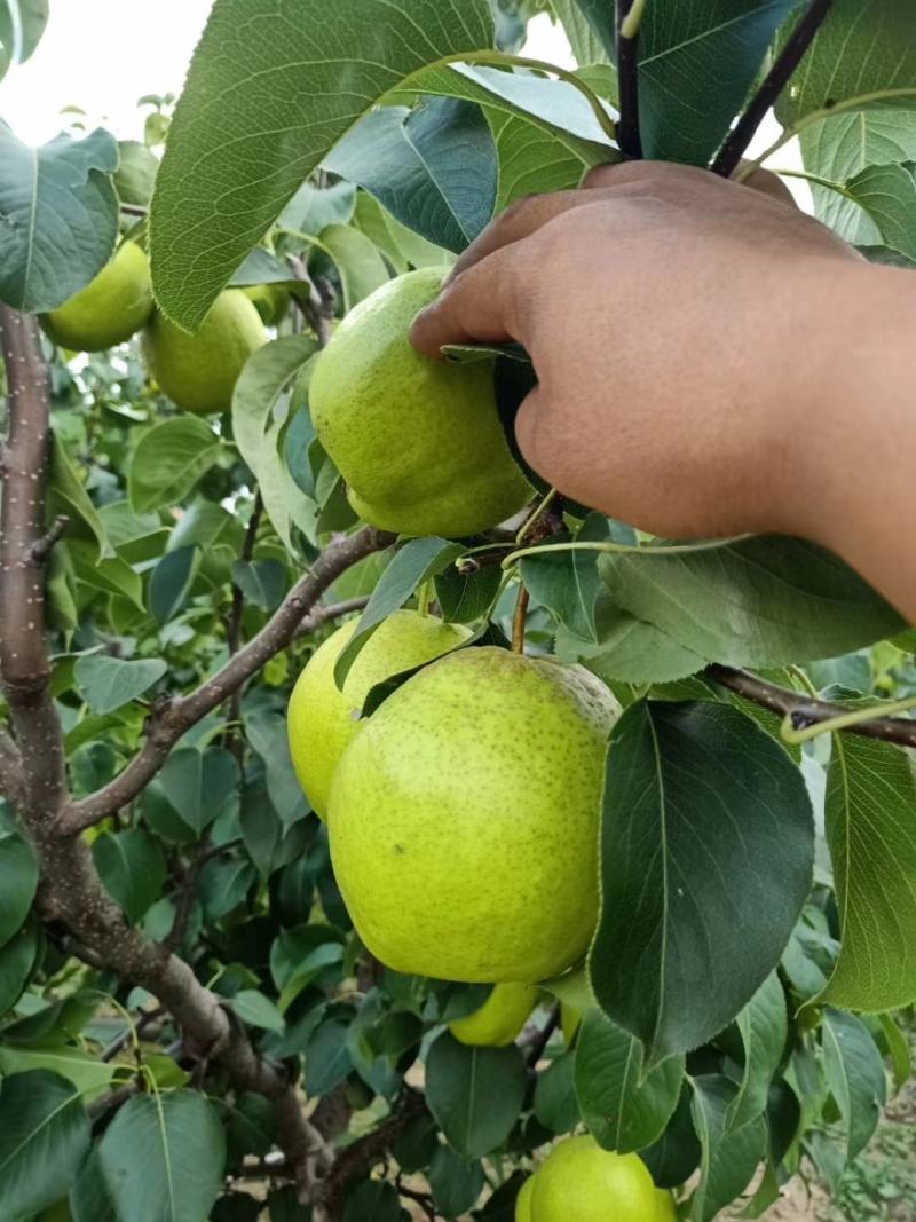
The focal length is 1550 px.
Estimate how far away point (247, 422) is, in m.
0.694
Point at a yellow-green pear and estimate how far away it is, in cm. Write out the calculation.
Position in the image: (475, 818)
Endpoints: (441, 979), (512, 654)
Apparent span = √((512 - 441)² + (979 - 654)²) = 333 px
Actual span ≈ 9.0 cm
Depth = focal length × actual span / apparent span = 1550 × 9.0 / 333 = 41.9 cm
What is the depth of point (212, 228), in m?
0.412
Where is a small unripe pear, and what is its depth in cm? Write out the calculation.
Position in the image: (412, 422)
Endpoints: (353, 309), (468, 534)
Apparent span = √((468 - 353)² + (534 - 309)²) = 253 px
Actual span ≈ 7.7 cm
Depth = focal length × actual span / apparent span = 1550 × 7.7 / 253 = 47.2 cm
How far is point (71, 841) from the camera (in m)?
0.695
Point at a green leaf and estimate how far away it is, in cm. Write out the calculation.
Position in the image: (695, 870)
Endpoints: (670, 1054), (717, 706)
Apparent span = √((717 - 670)² + (1054 - 706)²) = 351 px
Actual span ≈ 9.1 cm
Depth = focal length × actual span / apparent span = 1550 × 9.1 / 351 = 40.2 cm
